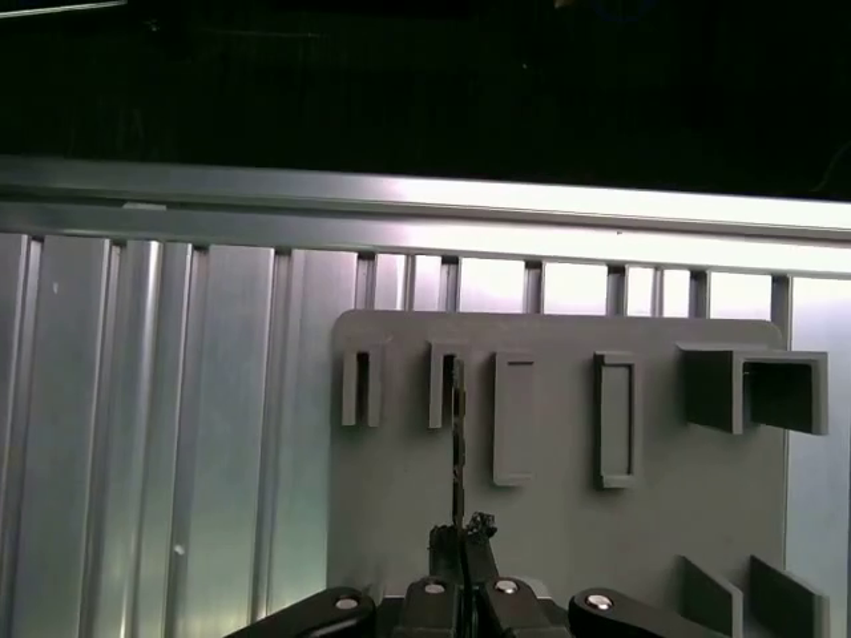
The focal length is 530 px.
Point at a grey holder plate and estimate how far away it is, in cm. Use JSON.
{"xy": [621, 459], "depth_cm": 22.9}
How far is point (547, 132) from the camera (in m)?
1.007
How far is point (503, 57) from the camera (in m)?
1.012
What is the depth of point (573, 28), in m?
1.025
